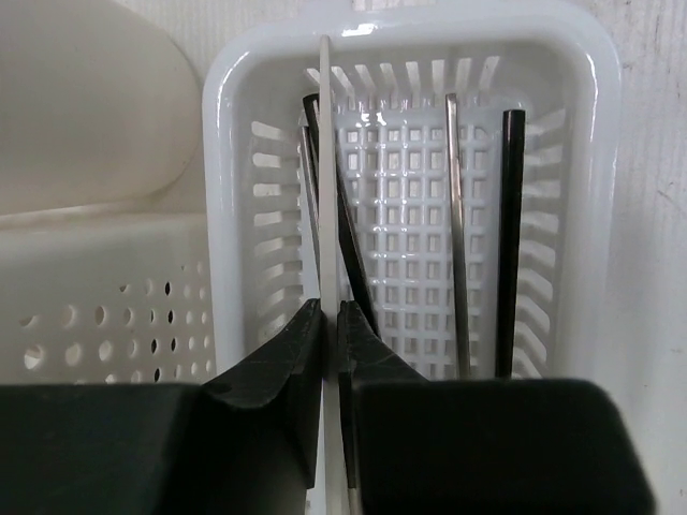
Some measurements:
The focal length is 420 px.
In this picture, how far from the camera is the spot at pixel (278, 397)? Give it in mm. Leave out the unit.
65

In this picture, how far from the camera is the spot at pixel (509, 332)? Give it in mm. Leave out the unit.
145

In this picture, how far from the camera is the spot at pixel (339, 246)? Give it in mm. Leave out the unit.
150

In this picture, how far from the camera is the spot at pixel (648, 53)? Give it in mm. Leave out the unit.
125

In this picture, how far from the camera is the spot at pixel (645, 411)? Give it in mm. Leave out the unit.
145

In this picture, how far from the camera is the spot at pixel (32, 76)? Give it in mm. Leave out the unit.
91

